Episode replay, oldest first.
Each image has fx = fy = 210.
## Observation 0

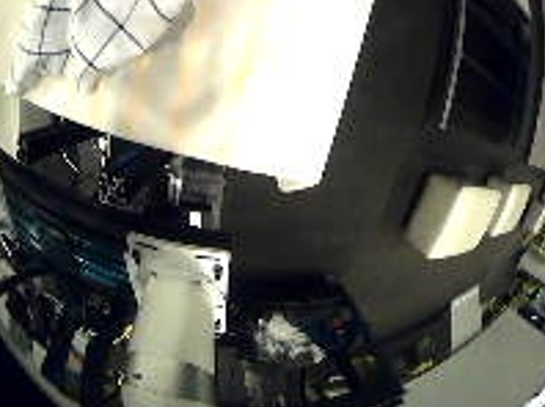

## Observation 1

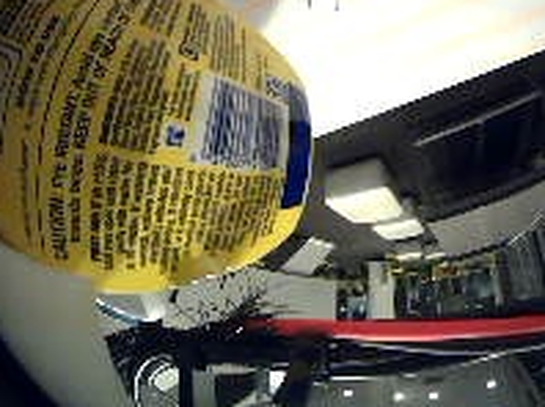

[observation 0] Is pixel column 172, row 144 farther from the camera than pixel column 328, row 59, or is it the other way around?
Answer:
Given pixel column 172, row 144 and pixel column 328, row 59, the farther one from the lens is pixel column 172, row 144.
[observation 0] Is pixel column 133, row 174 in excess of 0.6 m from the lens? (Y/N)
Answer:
N.
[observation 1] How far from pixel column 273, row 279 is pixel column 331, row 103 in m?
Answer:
Going straight from pixel column 331, row 103 to pixel column 273, row 279 covers 3.101 m.
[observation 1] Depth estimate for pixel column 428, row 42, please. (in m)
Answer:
Looking through the camera, pixel column 428, row 42 is about 0.174 m away.
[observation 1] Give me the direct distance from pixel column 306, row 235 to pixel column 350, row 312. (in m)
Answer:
A straight line from pixel column 306, row 235 to pixel column 350, row 312 would be 3.247 m long.
